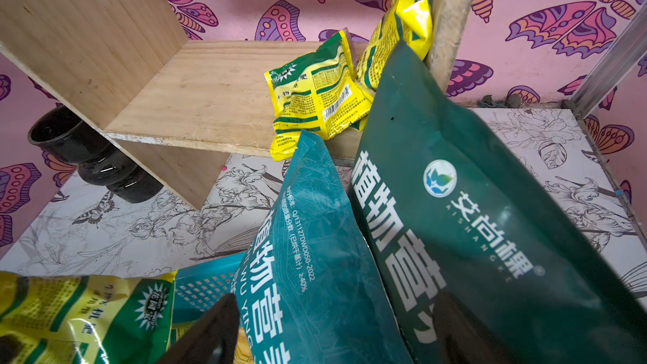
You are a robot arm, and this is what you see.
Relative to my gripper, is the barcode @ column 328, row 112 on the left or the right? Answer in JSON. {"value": "left"}
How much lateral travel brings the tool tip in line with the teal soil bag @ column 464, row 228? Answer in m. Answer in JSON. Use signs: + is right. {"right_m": 0.062}
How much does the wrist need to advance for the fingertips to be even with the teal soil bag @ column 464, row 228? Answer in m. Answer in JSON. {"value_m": 0.032}
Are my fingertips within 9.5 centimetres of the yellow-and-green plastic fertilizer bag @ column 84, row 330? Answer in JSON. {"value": false}
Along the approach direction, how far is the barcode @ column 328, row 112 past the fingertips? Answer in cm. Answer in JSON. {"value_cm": 17.2}
